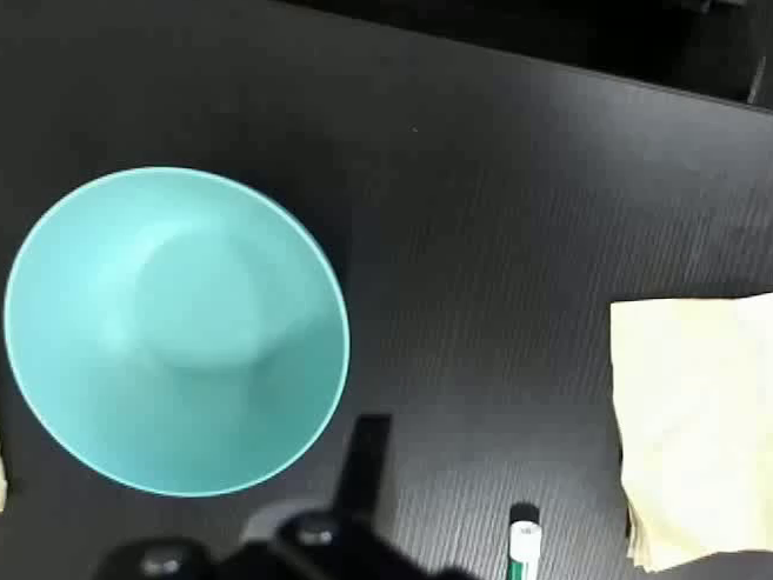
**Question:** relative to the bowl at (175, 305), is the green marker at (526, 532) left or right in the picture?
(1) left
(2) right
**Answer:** 2

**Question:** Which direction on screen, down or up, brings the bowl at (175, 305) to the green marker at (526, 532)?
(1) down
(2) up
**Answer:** 1

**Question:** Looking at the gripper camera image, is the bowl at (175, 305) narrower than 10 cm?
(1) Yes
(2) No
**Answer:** 2

